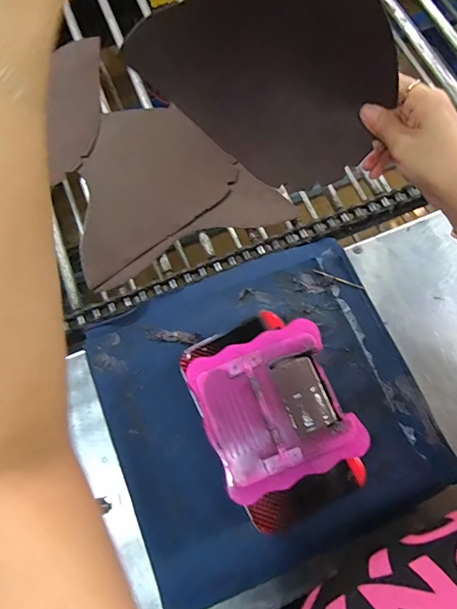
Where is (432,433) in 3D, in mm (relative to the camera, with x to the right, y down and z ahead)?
(204, 129, 410)

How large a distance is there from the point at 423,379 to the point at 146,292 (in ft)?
1.068

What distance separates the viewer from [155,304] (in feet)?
1.508

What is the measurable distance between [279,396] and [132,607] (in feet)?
0.518

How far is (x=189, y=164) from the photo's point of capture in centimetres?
54.6

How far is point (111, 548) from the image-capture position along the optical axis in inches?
8.03

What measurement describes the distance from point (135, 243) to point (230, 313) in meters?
0.155

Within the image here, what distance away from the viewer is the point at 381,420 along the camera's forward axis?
0.416 meters

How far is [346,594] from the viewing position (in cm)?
24.0

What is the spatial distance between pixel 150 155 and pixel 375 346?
0.376 m

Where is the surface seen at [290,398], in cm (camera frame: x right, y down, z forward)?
(4.5, 6.9, 30.2)

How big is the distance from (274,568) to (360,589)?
0.532 feet

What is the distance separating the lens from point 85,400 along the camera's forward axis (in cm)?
43.0

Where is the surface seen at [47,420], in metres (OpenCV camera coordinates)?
(-0.094, 0.060, 0.214)

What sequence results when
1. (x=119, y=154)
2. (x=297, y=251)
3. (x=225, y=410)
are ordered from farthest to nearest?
(x=119, y=154), (x=297, y=251), (x=225, y=410)

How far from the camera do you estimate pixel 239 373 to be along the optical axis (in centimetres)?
30.6

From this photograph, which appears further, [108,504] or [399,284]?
[399,284]

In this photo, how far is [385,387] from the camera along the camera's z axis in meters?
0.427

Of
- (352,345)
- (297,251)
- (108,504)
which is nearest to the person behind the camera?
(108,504)

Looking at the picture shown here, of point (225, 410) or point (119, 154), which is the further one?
point (119, 154)

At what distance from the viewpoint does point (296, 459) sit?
288 millimetres

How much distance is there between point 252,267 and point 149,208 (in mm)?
159

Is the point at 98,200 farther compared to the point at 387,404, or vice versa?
the point at 98,200
